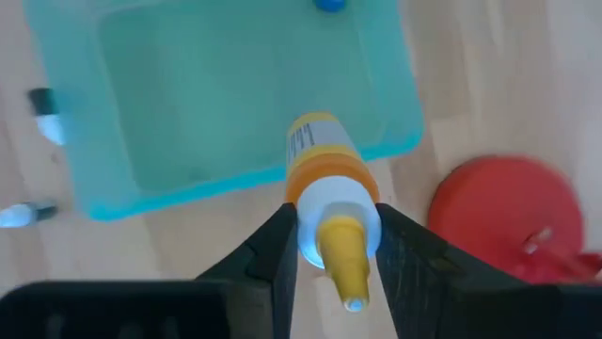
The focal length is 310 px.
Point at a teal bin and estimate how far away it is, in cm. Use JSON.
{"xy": [186, 78], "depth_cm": 27.4}
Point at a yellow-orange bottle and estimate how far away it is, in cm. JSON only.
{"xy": [331, 184], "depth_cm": 9.5}
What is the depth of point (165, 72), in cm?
27.2
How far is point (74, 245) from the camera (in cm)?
27.0
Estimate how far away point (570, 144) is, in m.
0.307
